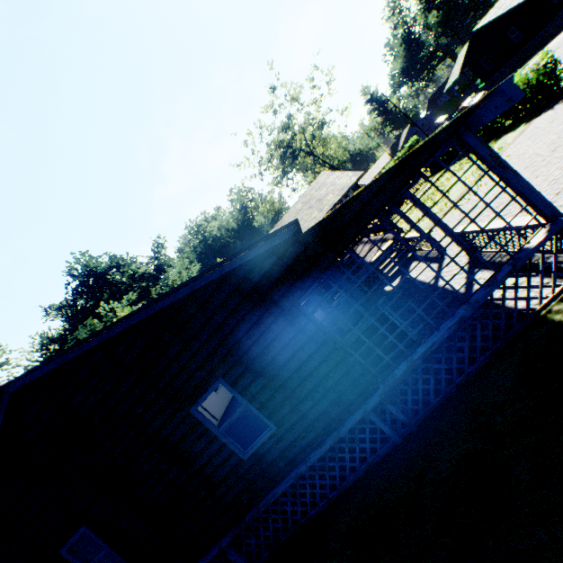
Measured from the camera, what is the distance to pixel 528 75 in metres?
13.9

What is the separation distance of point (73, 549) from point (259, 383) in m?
6.51

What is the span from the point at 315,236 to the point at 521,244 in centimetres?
547

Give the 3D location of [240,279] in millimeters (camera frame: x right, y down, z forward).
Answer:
(-813, -45, 5693)

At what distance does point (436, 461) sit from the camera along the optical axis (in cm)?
483

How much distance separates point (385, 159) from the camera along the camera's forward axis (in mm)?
77243

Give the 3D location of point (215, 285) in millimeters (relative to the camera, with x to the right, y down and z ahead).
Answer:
(-1325, 80, 5753)

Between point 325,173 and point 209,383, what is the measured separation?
16.6 m

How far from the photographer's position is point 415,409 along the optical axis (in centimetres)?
611

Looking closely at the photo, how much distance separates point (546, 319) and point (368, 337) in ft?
10.1

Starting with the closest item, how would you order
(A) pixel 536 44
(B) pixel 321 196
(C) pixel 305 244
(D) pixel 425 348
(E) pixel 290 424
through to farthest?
(C) pixel 305 244 < (D) pixel 425 348 < (E) pixel 290 424 < (B) pixel 321 196 < (A) pixel 536 44

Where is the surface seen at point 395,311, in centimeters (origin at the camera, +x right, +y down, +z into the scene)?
(423, 112, 1071)

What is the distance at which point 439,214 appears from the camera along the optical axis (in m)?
15.3

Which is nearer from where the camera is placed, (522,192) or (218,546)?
(522,192)

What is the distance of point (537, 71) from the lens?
13.4 m

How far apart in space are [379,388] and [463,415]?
1448 millimetres

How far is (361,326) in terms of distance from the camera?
6.17 meters

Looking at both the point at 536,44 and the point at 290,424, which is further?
the point at 536,44

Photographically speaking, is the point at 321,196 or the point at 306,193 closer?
the point at 321,196

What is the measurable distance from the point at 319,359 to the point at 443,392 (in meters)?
2.53

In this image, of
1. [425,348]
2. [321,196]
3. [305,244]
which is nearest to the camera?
[305,244]

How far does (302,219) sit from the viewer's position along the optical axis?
54.7 feet

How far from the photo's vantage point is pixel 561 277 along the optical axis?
553 centimetres
